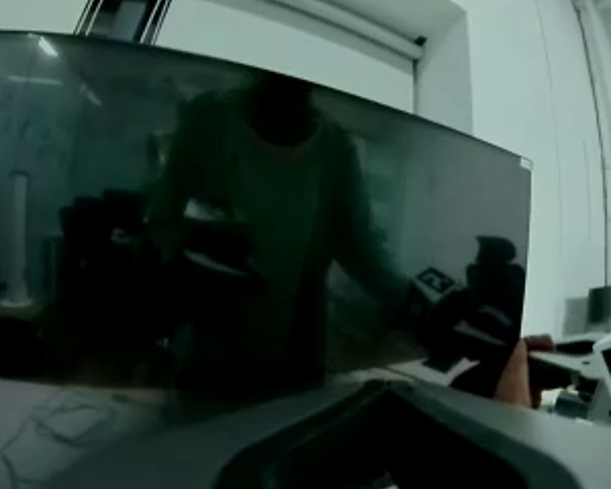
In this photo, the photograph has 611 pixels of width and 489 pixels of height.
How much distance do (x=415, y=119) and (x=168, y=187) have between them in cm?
20.8

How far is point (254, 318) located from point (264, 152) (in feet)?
0.376

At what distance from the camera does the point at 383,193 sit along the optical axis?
24.5 centimetres

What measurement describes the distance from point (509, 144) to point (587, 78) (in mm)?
1098

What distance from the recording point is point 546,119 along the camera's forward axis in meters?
0.799

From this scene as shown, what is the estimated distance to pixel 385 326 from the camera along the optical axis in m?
0.250

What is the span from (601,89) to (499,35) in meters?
0.965

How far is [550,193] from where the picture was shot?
78.6cm

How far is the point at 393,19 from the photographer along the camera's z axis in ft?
2.404

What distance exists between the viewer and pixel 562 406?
1.351 ft

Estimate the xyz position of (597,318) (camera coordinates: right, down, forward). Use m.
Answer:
(0.874, 0.245, 0.664)

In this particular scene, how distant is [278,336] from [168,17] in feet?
2.433

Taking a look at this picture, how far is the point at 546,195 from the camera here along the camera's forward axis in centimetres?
77.3

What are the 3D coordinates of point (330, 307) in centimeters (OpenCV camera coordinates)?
(1.8, 4.8, 23.4)

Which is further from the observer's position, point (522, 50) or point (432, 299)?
point (522, 50)

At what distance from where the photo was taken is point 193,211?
20.3cm

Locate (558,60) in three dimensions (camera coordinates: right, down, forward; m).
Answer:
(1.024, -0.796, 0.886)

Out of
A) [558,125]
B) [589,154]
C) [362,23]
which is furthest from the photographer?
[589,154]

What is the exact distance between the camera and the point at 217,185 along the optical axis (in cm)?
20.7

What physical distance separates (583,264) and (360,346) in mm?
1213

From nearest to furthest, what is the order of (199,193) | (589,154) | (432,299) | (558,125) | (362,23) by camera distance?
(199,193) < (432,299) < (362,23) < (558,125) < (589,154)

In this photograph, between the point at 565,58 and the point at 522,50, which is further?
the point at 565,58

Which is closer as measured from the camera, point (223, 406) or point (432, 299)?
point (223, 406)
